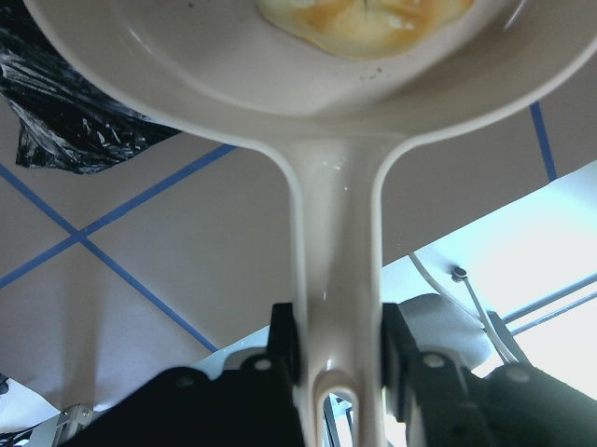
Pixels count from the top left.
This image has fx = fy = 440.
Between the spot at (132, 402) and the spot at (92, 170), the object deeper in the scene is the spot at (92, 170).
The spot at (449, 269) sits 62 in from the camera.
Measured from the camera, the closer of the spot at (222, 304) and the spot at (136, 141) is the spot at (136, 141).
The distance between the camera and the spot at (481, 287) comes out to 66 in.
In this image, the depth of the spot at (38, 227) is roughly 18 in.
